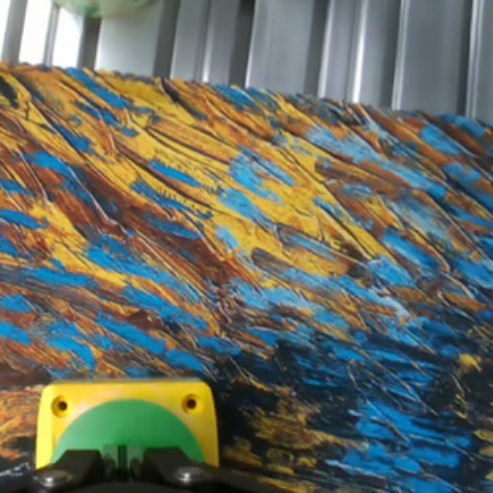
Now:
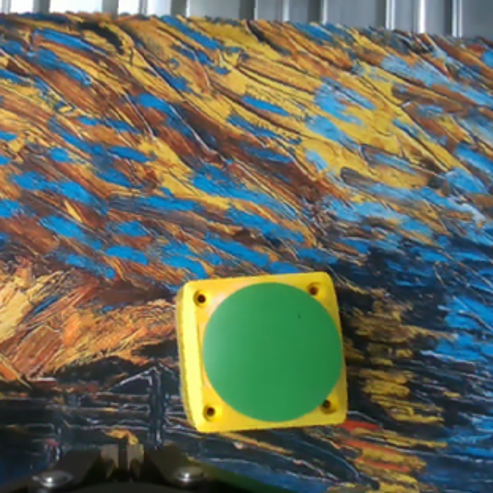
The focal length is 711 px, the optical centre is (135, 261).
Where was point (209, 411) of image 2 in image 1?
out of view
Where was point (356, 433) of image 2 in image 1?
hidden
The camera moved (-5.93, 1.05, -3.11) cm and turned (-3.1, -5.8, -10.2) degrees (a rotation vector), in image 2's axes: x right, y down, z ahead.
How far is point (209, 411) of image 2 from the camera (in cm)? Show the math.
Match in image 1: out of view, so can't triangulate
Estimated depth ≈ 30.8 cm
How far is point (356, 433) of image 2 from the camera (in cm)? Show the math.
Match in image 1: hidden, so can't triangulate
Estimated depth ≈ 37.2 cm
